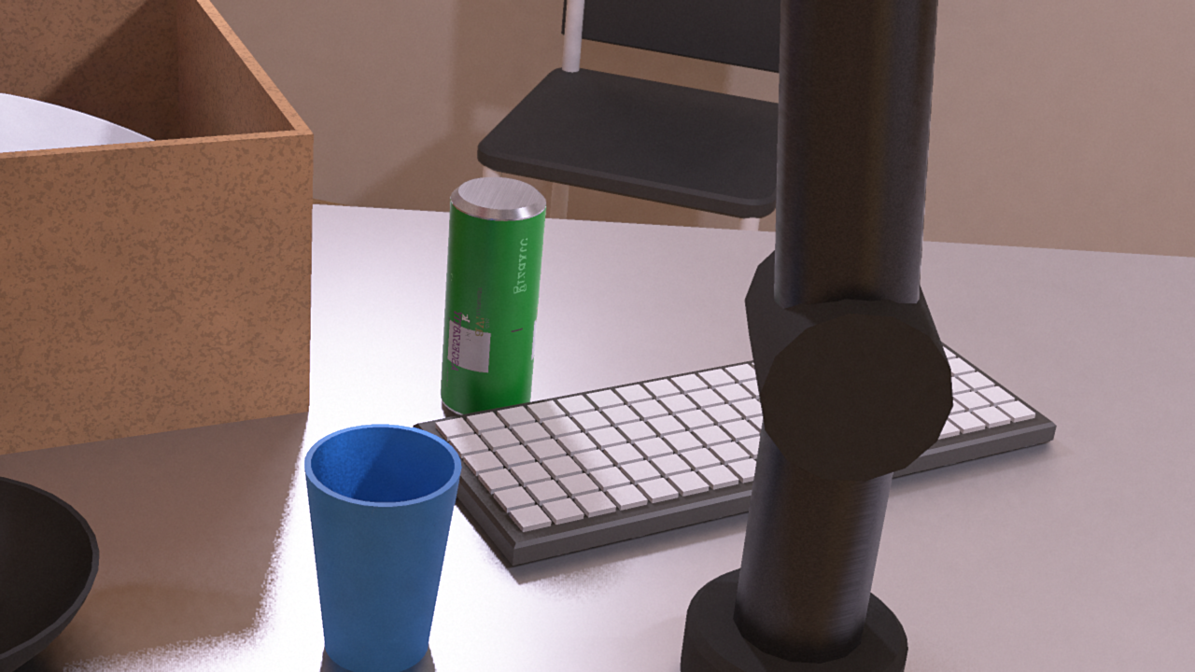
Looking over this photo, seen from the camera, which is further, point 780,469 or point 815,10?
point 780,469

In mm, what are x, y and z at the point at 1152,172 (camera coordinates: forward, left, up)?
(3030, -932, 275)

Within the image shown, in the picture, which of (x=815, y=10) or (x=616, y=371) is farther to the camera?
(x=616, y=371)

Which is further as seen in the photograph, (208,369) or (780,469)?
(208,369)

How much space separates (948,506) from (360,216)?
0.491 metres

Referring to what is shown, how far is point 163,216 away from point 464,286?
6.58 inches

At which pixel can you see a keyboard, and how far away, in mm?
[665,455], 996 mm

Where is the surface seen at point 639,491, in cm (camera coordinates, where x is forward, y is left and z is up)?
(96.3, -2.3, -8.3)

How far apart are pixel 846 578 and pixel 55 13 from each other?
670 millimetres

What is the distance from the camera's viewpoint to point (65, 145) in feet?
3.537

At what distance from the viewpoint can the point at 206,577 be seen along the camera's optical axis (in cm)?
88.6

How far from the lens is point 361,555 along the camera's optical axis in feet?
2.595

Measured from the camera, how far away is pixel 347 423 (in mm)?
1027

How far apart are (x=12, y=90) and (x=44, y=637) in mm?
517

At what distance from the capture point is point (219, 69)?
1104 mm

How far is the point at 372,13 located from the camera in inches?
130.09

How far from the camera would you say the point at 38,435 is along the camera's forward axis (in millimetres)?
971

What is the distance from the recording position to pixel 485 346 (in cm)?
101.4
